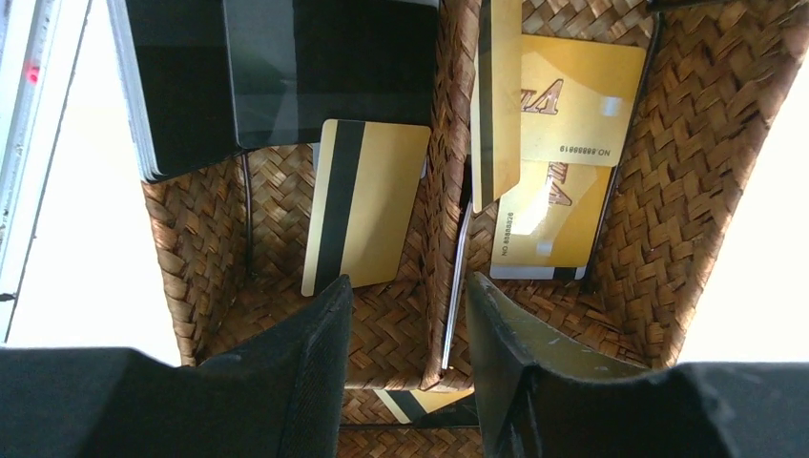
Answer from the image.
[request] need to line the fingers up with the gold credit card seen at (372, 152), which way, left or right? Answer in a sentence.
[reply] Pretty sure it's left.
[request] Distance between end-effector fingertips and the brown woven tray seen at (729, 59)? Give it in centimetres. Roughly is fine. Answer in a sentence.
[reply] I estimate 13 cm.
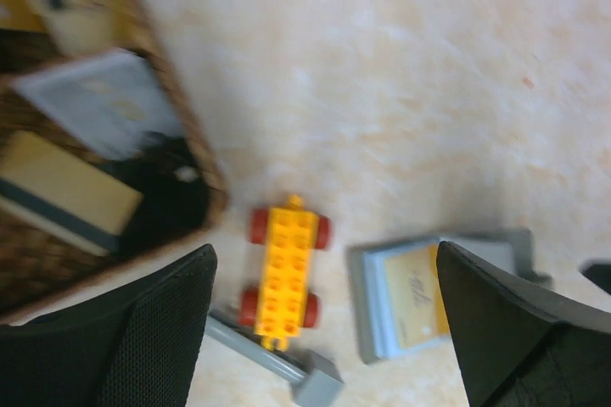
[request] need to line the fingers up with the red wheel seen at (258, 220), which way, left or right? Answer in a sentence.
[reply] Pretty sure it's left.
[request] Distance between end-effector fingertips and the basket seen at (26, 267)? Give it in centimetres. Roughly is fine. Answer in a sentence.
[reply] I estimate 24 cm.
